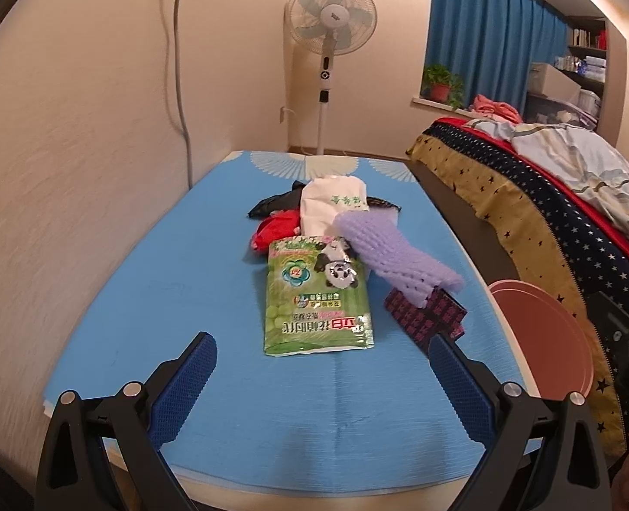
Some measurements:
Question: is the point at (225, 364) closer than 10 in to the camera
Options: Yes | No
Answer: Yes

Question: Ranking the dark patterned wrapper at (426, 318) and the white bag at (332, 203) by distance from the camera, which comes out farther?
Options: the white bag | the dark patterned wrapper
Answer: the white bag

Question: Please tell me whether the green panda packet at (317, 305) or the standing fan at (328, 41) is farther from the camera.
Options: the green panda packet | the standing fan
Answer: the standing fan

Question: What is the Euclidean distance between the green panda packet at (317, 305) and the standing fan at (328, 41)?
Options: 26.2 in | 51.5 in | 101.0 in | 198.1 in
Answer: 51.5 in

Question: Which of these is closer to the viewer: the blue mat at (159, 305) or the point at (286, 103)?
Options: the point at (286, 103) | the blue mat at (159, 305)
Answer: the blue mat at (159, 305)

